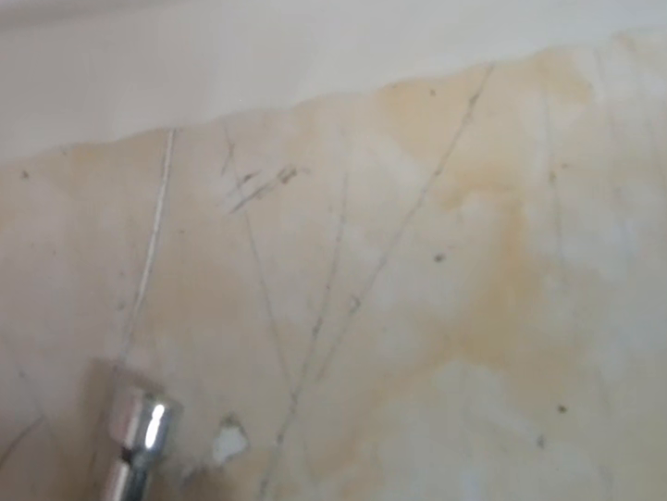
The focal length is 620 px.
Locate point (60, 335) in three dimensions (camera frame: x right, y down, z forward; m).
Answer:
(-0.047, 0.014, 0.102)

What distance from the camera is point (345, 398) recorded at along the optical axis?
117 mm

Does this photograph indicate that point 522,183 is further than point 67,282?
Yes

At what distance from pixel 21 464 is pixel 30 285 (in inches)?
1.12

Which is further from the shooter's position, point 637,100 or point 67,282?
point 637,100

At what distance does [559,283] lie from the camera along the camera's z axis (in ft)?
0.449

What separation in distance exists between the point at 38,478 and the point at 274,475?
4.0cm

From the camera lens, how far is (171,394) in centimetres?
10.7

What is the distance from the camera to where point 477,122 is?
140 mm

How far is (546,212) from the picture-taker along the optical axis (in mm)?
140

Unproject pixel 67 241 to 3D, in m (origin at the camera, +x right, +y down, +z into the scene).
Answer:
(-0.048, -0.001, 0.106)

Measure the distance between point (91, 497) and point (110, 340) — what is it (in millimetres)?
24

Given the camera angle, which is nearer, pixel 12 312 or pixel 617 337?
pixel 12 312

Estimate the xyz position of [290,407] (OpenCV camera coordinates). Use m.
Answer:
(-0.009, 0.026, 0.114)

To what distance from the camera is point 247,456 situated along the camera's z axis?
0.109 meters

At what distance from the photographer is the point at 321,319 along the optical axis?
0.391 feet

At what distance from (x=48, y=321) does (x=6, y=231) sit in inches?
0.70

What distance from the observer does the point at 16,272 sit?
102 millimetres

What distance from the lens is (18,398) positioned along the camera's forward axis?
3.84 inches

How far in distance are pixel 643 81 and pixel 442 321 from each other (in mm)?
69
